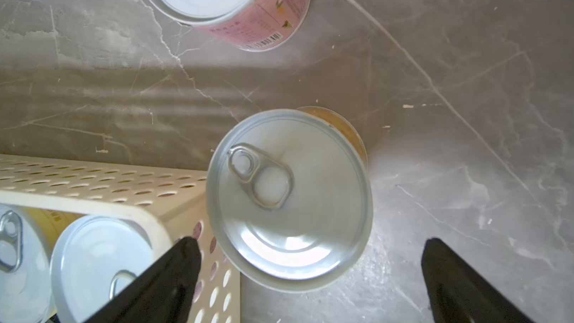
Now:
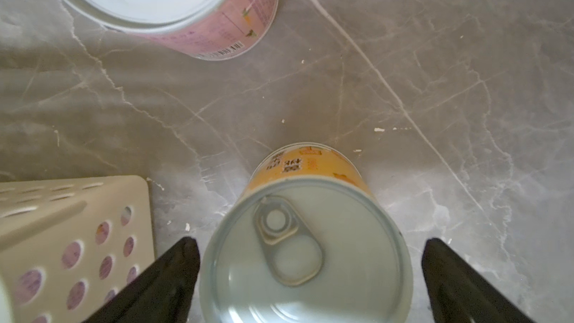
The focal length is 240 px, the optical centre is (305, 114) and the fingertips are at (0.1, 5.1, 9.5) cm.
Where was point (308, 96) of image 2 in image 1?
[338, 77]
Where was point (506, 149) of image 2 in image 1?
[556, 124]
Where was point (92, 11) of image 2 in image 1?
[172, 13]
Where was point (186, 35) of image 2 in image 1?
[233, 25]
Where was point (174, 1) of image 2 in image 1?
out of view
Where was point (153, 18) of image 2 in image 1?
[210, 13]
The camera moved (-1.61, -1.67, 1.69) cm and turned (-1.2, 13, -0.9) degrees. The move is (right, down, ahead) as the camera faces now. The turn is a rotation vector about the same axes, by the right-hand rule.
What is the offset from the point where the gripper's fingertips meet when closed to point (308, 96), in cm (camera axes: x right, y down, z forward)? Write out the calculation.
In image 1: (338, 77)
Lens distortion: small
With the camera's turn undone = (338, 77) rotated by (1.2, -13, 0.9) degrees = (284, 72)
Disparity in x = 284 - 308 = -24 px
Pixels from centre = 284 - 305 = -21 px
Depth = (focal length × move right - pixels from centre × move ahead) / disparity = (240 × (-1.61) - (-21) × 1.69) / (-24) = (-386.4 - (-35.49)) / (-24) = -350.91 / (-24) = 14.6 cm
Right of the camera = (x - centre x) × depth / focal length = (308 - 305) × 14.6 / 240 = 0.2 cm
Down from the camera = (y - centre y) × depth / focal length = (96 - 114) × 14.6 / 240 = -1.1 cm
Offset = (right, down, depth) - fingertips = (0.2, -1.1, 14.6) - (0.1, 5.1, 9.5) = (0.1, -6.2, 5.1) cm
Between the fingers? no
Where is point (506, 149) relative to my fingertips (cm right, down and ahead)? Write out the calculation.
In image 1: (556, 124)
Lens distortion: small
With the camera's turn undone = (556, 124) rotated by (1.2, -13, 0.9) degrees = (462, 121)
Disparity in x = 462 - 506 = -44 px
Pixels from centre = 462 - 305 = 157 px
Depth = (focal length × move right - pixels from centre × move ahead) / disparity = (240 × (-1.61) - 157 × 1.69) / (-44) = (-386.4 - 265.33) / (-44) = -651.73 / (-44) = 14.8 cm
Right of the camera ≈ 12.4 cm
Down from the camera ≈ 2.0 cm
Offset = (right, down, depth) - fingertips = (12.4, 2.0, 14.8) - (0.1, 5.1, 9.5) = (12.3, -3.1, 5.3) cm
Between the fingers? no
